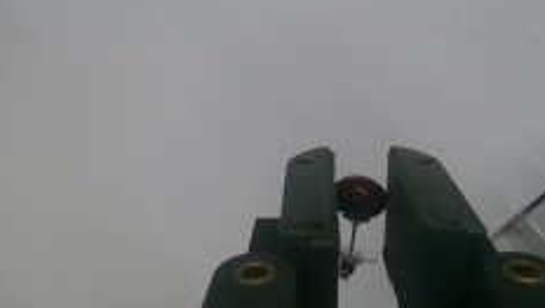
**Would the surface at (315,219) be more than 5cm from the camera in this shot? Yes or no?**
Yes

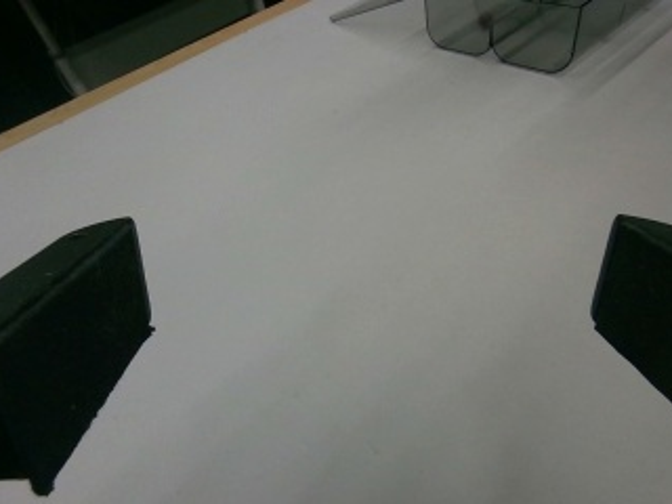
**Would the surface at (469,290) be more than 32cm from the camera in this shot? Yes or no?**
No

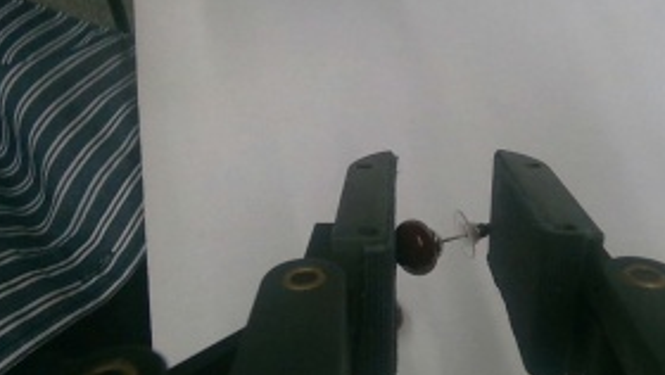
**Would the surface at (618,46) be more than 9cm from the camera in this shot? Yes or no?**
Yes

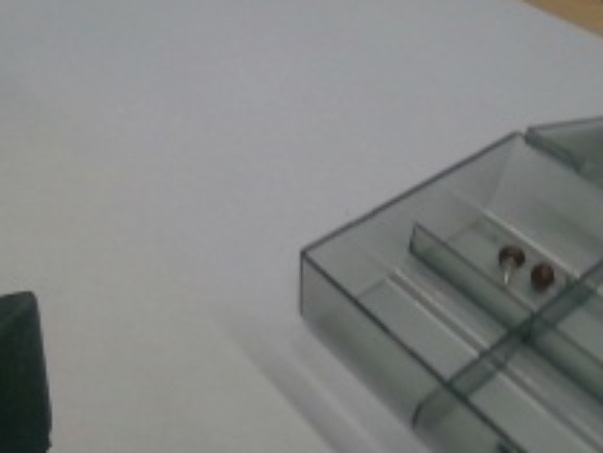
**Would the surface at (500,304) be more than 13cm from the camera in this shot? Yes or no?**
Yes

